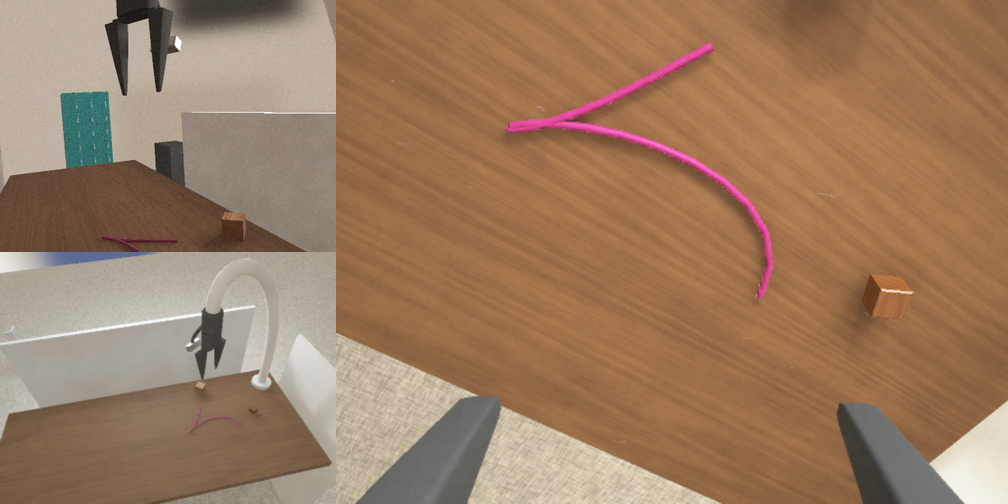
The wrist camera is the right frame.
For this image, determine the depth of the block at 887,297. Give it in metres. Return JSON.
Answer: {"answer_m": 0.379}
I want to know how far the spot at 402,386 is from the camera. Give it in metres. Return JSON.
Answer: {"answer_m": 1.582}
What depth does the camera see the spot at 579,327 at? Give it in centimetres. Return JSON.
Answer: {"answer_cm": 42.4}
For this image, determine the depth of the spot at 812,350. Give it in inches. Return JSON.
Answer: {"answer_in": 17.1}
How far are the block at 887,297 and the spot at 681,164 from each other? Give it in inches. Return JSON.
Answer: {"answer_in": 7.4}
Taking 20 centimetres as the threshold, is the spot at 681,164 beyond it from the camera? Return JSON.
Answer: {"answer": true}
